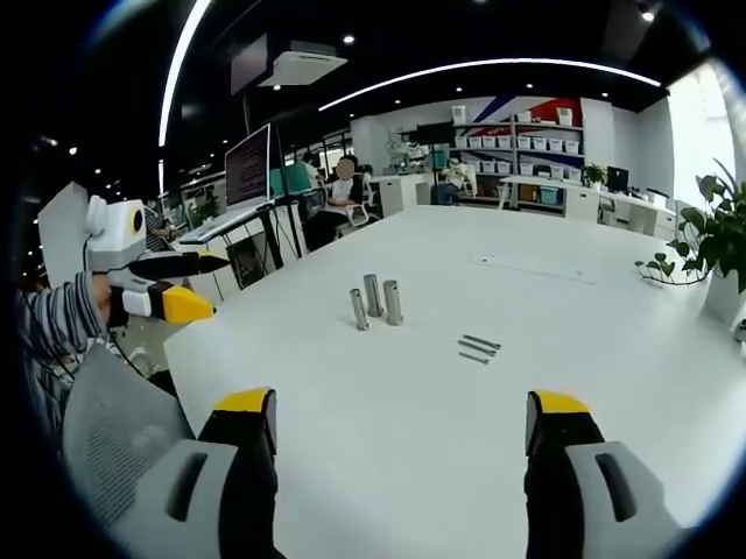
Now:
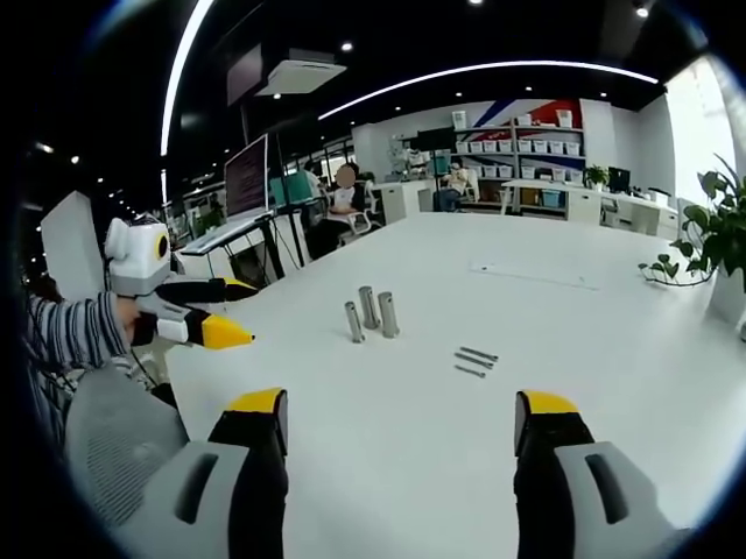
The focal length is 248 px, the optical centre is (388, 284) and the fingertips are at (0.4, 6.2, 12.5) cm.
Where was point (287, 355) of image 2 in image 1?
[289, 343]
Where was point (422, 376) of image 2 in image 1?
[427, 363]
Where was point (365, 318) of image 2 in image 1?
[369, 306]
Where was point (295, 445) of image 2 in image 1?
[285, 442]
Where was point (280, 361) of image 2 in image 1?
[282, 349]
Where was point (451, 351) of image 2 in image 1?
[455, 338]
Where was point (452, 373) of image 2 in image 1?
[456, 360]
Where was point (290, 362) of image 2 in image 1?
[292, 350]
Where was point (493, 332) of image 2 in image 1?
[494, 322]
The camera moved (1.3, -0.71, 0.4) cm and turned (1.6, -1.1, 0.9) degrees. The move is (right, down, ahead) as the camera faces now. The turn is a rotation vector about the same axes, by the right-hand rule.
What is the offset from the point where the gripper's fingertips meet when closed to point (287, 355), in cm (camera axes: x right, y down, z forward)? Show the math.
Same point in image 1: (289, 343)
Lens distortion: small
Without the rotation = (289, 343) rotated by (-1.6, 1.1, -0.9) degrees = (295, 351)
Parallax in x = 295 - 287 = 8 px, too small to triangulate
Estimated depth ≈ 33.7 cm
Right of the camera ≈ -15.1 cm
Down from the camera ≈ 10.6 cm
From the fingertips = (right, down, depth) - fingertips = (-15.1, 10.6, 33.7) - (0.4, 6.2, 12.5) = (-15.5, 4.4, 21.2) cm
Between the fingers? no
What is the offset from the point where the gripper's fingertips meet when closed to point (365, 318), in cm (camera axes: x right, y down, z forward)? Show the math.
Same point in image 1: (369, 306)
Lens distortion: small
Without the rotation = (369, 306) rotated by (-1.6, 1.1, -0.9) degrees = (374, 313)
Parallax in x = 374 - 365 = 9 px, too small to triangulate
Estimated depth ≈ 37.7 cm
Right of the camera = (x - centre x) · depth / focal length = (365 - 388) · 37.7 / 248 = -3.5 cm
Down from the camera = (y - centre y) · depth / focal length = (318 - 284) · 37.7 / 248 = 5.2 cm
From the fingertips = (right, down, depth) - fingertips = (-3.5, 5.2, 37.7) - (0.4, 6.2, 12.5) = (-3.9, -1.0, 25.2) cm
Between the fingers? no
